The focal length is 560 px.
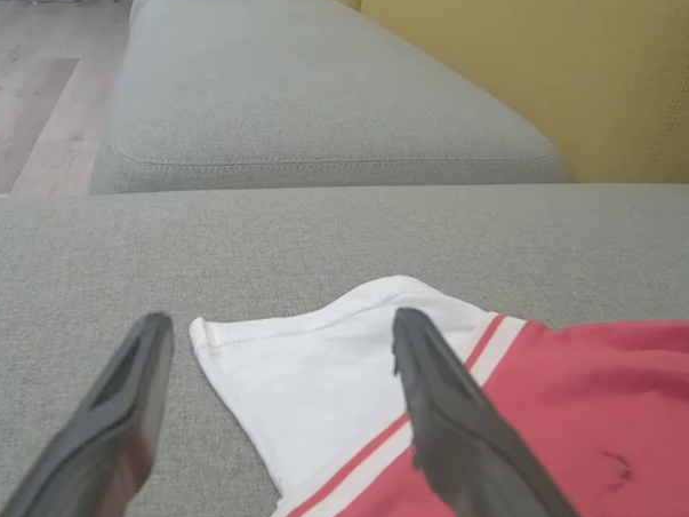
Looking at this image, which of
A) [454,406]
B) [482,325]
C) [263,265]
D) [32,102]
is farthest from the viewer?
[32,102]

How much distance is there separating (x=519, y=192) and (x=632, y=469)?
1.070 feet

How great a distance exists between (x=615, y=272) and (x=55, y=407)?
32.2 cm

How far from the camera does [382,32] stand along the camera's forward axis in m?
1.100

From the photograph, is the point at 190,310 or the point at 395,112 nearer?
the point at 190,310

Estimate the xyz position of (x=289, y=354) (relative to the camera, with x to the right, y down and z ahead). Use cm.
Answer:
(-2.6, 4.4, 25.6)

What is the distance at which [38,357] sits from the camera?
0.244m

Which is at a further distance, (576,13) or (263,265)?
(576,13)

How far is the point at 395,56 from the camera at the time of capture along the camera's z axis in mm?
908

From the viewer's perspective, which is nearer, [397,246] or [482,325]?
[482,325]

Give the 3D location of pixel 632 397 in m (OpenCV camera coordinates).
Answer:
(0.104, 0.051, 0.212)

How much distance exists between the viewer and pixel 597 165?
2.401 ft

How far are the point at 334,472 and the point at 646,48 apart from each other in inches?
25.51

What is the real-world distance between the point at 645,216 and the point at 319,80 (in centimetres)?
43.3

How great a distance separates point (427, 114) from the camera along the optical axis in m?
0.691

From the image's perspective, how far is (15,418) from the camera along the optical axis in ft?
0.701

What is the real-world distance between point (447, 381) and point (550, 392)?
0.150 metres

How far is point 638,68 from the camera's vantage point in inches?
26.26

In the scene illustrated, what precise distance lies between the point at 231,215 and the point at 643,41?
1.737ft

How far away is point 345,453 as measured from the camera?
0.652ft

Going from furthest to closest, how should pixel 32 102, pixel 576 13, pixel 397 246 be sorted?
pixel 32 102, pixel 576 13, pixel 397 246

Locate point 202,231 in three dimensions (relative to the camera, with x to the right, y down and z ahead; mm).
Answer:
(-94, -18, 363)

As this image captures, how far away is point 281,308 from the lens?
11.54 inches
